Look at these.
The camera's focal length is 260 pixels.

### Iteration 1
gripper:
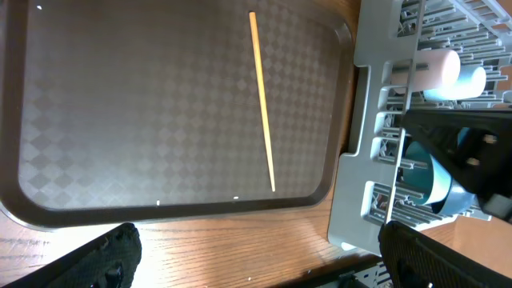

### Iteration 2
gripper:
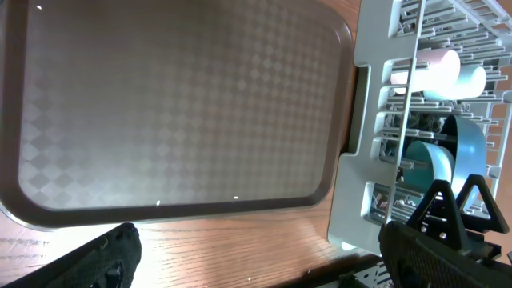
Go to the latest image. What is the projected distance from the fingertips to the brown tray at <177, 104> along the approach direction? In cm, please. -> about 21.1 cm
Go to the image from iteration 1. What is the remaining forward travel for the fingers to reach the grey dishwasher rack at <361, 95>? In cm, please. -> about 34.7 cm
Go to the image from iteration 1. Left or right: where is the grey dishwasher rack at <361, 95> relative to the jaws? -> right
